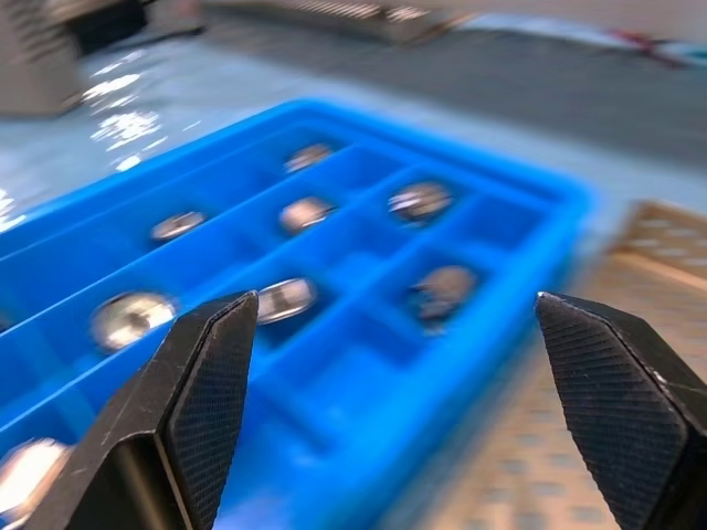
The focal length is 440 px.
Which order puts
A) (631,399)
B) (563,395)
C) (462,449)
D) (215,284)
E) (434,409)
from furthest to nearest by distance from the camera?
1. (215,284)
2. (462,449)
3. (434,409)
4. (563,395)
5. (631,399)

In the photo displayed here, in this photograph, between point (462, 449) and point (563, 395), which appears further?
point (462, 449)

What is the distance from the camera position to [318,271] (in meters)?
0.215

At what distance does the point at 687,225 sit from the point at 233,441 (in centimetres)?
26.7

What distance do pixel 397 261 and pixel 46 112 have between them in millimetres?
488

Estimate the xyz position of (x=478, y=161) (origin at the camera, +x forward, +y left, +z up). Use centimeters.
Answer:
(25.0, -7.6, 6.1)

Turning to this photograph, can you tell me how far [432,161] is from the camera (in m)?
0.270

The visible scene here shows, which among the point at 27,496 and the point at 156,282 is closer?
the point at 27,496

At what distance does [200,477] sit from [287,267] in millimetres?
159

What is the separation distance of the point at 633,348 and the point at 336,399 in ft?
0.455

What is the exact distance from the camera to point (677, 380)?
0.064 metres

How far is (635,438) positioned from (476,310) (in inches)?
3.78

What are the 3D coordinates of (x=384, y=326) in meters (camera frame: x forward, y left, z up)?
(0.192, -0.016, -0.026)

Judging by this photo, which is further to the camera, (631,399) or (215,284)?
(215,284)

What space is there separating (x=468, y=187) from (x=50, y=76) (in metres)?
0.497

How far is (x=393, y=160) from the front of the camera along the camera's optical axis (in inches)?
11.15

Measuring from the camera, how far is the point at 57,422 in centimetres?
16.3

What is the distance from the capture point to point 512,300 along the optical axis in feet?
0.558

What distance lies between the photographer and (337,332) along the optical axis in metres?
0.196

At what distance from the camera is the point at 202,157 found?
28.0cm

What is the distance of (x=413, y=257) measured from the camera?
0.732ft

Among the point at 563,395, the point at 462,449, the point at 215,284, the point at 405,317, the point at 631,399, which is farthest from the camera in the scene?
the point at 215,284

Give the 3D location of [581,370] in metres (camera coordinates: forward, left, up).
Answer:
(0.085, -0.046, -0.020)
